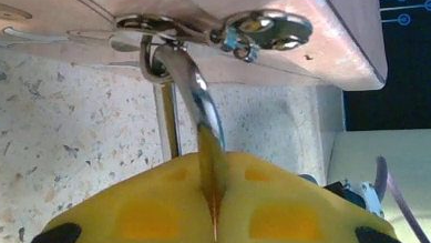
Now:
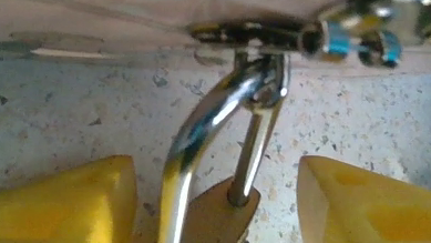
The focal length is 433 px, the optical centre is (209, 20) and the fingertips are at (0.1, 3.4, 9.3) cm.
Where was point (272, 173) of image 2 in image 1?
[90, 179]
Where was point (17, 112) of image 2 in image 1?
out of view
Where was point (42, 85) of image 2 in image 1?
out of view
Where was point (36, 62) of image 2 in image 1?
out of view
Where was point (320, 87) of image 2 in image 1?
[143, 105]
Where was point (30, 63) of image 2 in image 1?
out of view
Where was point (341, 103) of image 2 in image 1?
[158, 122]
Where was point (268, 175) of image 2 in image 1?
[86, 181]
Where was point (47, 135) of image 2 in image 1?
out of view
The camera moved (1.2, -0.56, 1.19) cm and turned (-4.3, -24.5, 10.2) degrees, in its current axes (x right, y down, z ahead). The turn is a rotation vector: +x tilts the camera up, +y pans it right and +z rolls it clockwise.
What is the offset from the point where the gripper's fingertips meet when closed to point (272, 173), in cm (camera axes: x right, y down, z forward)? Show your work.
In image 1: (90, 179)
Lens distortion: small
With the camera's turn undone = (90, 179) rotated by (4.3, 24.5, -10.2) degrees = (305, 143)
Disparity in x = 305 − 272 = 33 px
Pixels from centre = 305 − 209 = 96 px
Depth = (focal length × move right − pixels from centre × move ahead) ÷ disparity = (433 × 1.2 − 96 × 1.19) ÷ 33 = (519.6 − 114.24) ÷ 33 = 405.36 ÷ 33 = 12.3 cm
Right of the camera = (x − centre x) × depth ÷ focal length = (272 − 209) × 12.3 ÷ 433 = 1.8 cm
Down from the camera = (y − centre y) × depth ÷ focal length = (173 − 20) × 12.3 ÷ 433 = 4.3 cm
From the fingertips = (right, down, depth) − fingertips = (1.8, 4.3, 12.3) − (0.1, 3.4, 9.3) = (1.7, 0.9, 3.0) cm
Between the fingers? no
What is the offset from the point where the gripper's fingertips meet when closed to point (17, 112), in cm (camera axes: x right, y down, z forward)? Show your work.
In image 1: out of view, so can't triangulate
Estimated depth ≈ 8.9 cm
Right of the camera = (x − centre x) × depth ÷ focal length = (17 − 209) × 8.9 ÷ 433 = -3.9 cm
Down from the camera = (y − centre y) × depth ÷ focal length = (112 − 20) × 8.9 ÷ 433 = 1.9 cm
From the fingertips = (right, down, depth) − fingertips = (-3.9, 1.9, 8.9) − (0.1, 3.4, 9.3) = (-4.0, -1.5, -0.4) cm
Between the fingers? maybe
